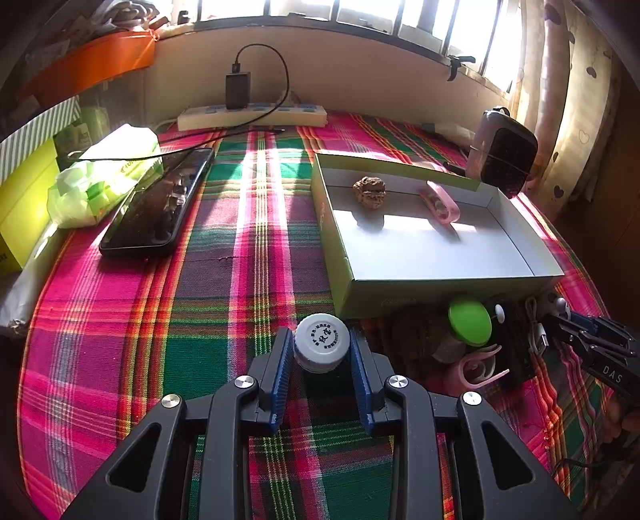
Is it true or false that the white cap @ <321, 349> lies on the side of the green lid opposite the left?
false
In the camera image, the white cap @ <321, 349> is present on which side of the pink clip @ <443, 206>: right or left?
left
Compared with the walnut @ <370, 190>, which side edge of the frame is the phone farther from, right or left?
right
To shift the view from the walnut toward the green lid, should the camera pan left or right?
right
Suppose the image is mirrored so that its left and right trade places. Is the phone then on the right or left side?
right
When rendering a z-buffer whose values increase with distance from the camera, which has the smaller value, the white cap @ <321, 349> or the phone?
the white cap
